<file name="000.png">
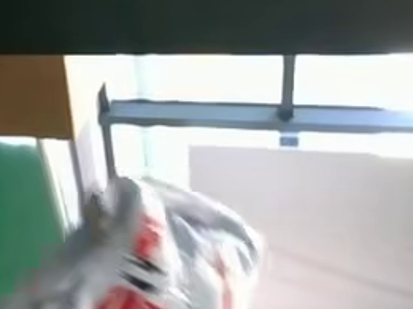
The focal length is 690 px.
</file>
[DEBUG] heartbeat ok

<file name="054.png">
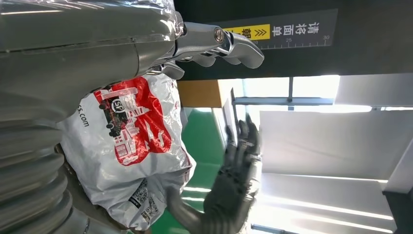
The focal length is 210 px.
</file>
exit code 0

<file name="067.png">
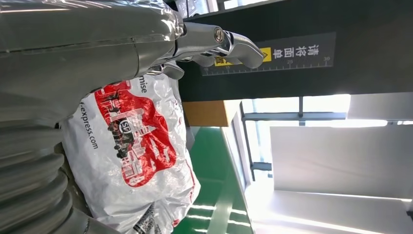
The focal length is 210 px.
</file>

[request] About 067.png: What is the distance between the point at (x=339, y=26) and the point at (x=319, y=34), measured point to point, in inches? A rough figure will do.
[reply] 1 inch
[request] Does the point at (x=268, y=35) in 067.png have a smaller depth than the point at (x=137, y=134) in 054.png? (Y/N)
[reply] N
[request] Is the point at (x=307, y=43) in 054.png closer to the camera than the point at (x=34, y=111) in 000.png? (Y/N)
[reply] Y
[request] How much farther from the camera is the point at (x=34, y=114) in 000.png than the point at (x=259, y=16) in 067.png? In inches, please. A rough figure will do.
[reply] 9 inches
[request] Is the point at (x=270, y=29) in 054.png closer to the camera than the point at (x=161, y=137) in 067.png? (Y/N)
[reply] N
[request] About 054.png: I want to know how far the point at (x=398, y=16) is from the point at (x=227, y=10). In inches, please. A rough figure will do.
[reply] 8 inches
